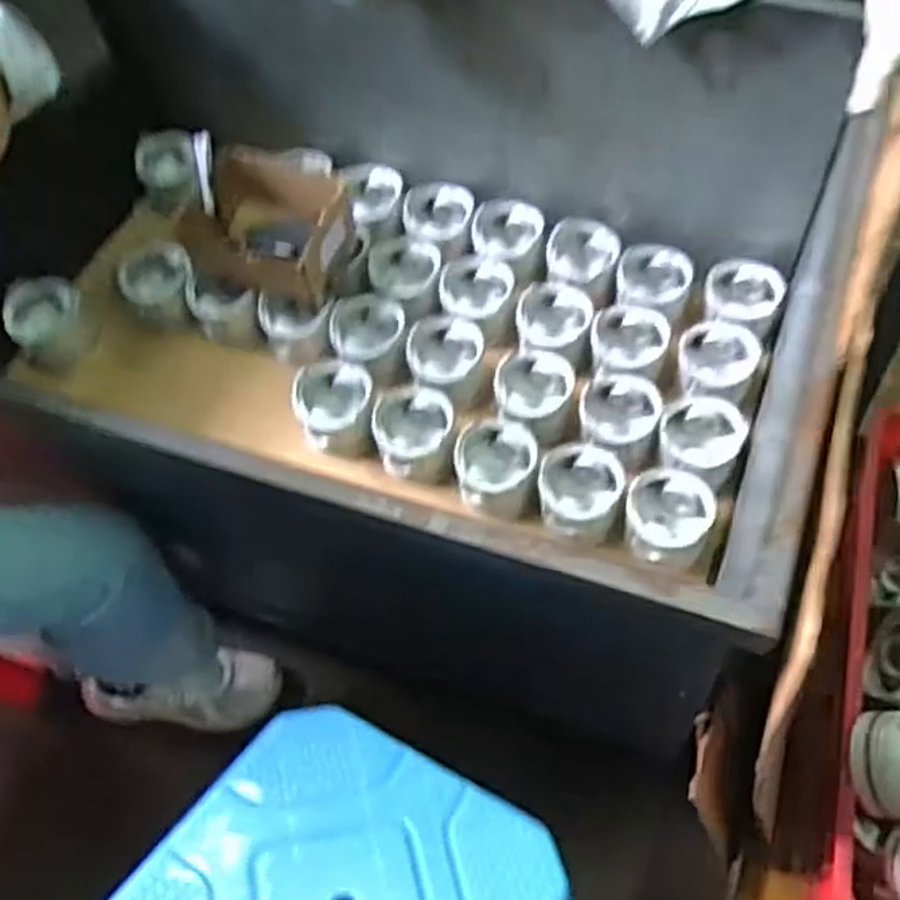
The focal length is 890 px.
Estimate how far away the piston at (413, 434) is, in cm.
119.7
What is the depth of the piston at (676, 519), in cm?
111.9
